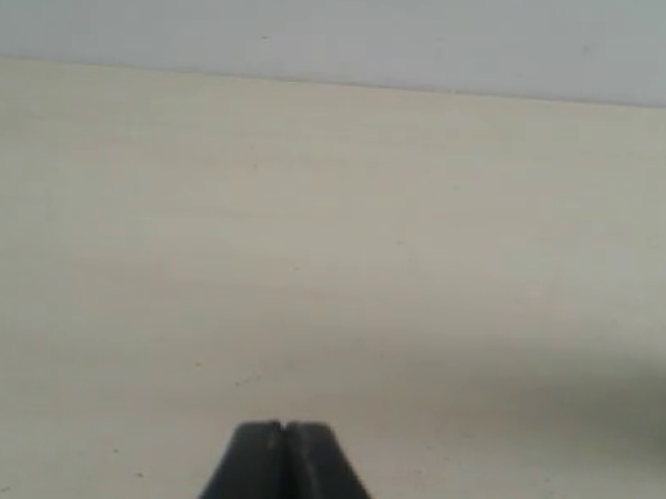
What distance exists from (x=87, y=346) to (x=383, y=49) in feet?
1.229

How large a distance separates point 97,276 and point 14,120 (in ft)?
0.635

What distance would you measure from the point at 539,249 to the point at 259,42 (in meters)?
0.287

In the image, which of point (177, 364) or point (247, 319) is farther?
point (247, 319)

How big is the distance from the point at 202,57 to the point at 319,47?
9.4cm

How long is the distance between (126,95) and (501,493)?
1.350 feet

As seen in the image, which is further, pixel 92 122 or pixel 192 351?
pixel 92 122

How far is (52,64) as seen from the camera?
645 mm

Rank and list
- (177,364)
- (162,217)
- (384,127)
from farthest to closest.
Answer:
(384,127) > (162,217) > (177,364)

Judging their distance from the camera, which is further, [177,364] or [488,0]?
[488,0]

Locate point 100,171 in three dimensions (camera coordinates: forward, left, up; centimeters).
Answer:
(51.8, 14.8, 5.0)

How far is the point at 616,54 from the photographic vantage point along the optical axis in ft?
2.180

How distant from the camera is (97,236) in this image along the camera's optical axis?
458 mm

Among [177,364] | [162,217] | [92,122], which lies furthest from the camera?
[92,122]

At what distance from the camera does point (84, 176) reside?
0.510 m

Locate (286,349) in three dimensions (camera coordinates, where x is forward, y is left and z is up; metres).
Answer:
(0.397, 0.023, -0.049)

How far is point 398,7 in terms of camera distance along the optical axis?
636mm

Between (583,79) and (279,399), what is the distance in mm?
431

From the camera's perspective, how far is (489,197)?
21.40 inches

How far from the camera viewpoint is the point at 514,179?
0.567m

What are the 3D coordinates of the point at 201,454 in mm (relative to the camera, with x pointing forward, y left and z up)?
(338, 55, -85)

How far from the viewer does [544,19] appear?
0.646m

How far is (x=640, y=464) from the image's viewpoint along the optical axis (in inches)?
14.33
